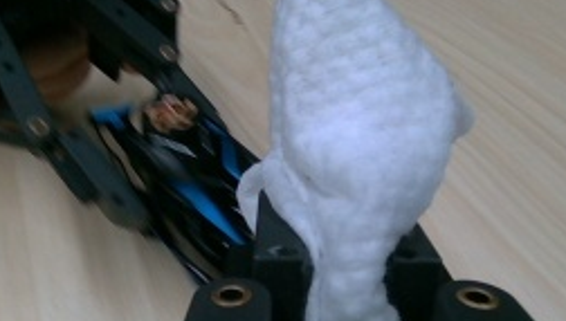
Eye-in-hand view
(1) Tell me how far into the scene the wipe at column 362, row 126 sits, measured from the camera. Give it in cm. Tell me briefly.
Solution: 8.6 cm, roughly.
(2) Calculate the distance from the spot at column 430, row 23 to the car at column 185, row 191. Give it in cm. Tell me briefly.
Solution: Close to 23.7 cm.
(3) Is the distance from the camera to the car at column 185, row 191 smaller than the distance from the camera to the spot at column 187, row 66?
Solution: yes
(4) Please tell me the depth of the spot at column 531, row 268 as seen from the camera. Give it in cm. Answer in a sentence.
Solution: The camera is 19.4 cm from the spot at column 531, row 268.
